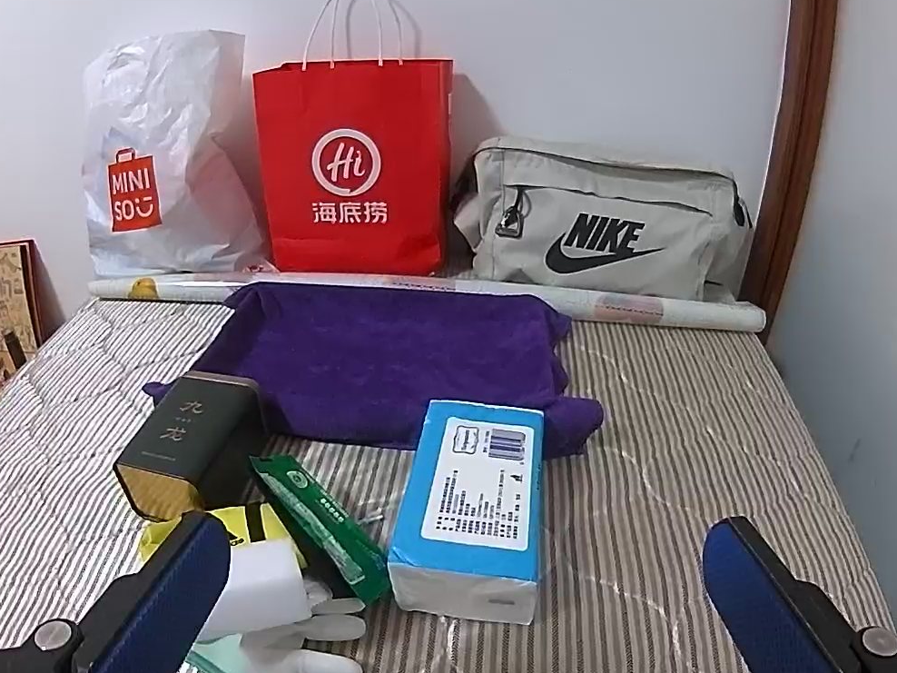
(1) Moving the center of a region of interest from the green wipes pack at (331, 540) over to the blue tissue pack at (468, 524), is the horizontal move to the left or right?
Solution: right
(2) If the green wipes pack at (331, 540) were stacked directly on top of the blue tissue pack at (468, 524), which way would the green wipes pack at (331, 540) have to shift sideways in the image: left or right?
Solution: right
